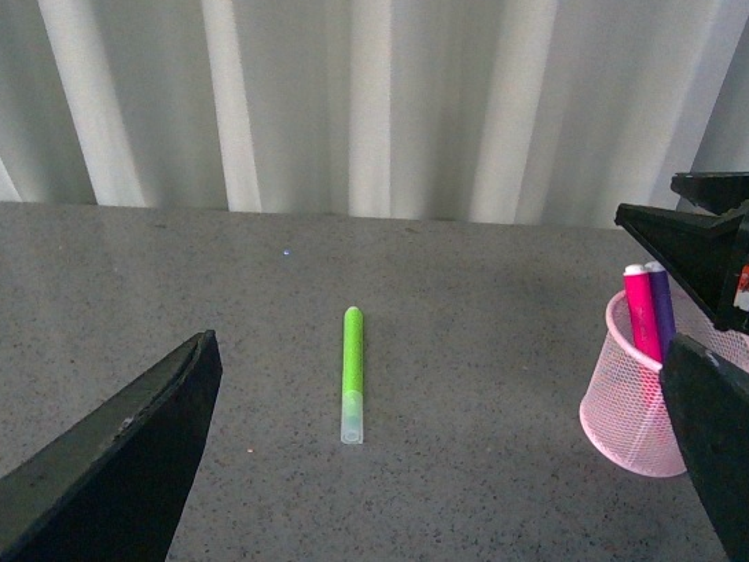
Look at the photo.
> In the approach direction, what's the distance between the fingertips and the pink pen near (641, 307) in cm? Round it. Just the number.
20
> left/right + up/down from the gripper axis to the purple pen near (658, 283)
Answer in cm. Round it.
16 to the right, 12 down
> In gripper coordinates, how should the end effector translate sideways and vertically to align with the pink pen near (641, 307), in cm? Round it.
15 to the right, 14 down
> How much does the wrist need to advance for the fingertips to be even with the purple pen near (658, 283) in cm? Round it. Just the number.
20
